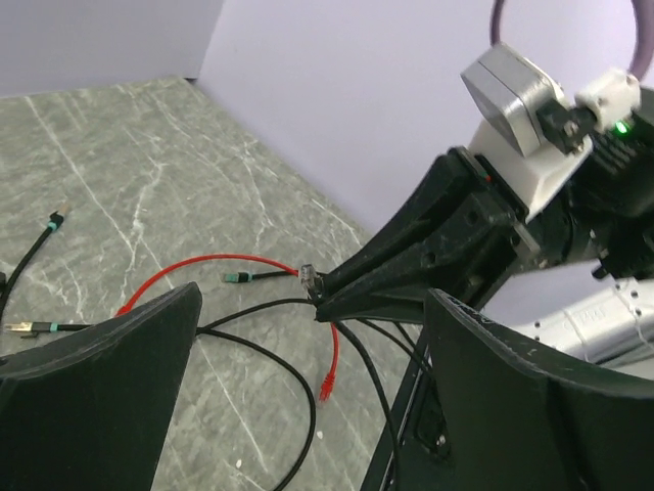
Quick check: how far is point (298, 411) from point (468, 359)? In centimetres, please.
42.6
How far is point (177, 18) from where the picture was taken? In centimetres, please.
72.2
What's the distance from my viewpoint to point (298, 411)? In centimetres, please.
48.6
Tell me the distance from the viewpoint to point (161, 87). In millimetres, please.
780
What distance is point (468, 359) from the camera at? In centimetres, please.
10.2
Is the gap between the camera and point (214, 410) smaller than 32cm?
no
